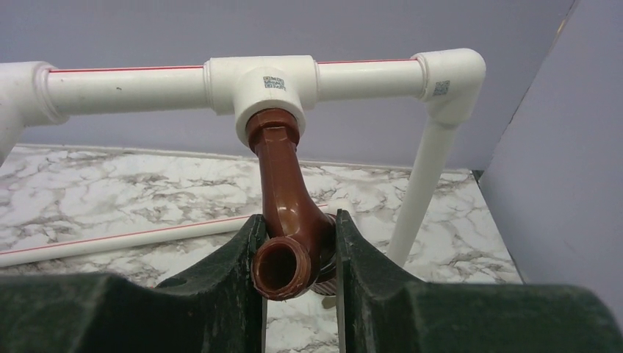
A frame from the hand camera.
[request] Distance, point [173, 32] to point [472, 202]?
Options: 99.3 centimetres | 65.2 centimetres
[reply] 65.2 centimetres
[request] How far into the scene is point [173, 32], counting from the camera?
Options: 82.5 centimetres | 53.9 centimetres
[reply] 53.9 centimetres
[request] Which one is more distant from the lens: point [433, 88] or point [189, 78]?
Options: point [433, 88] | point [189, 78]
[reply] point [433, 88]
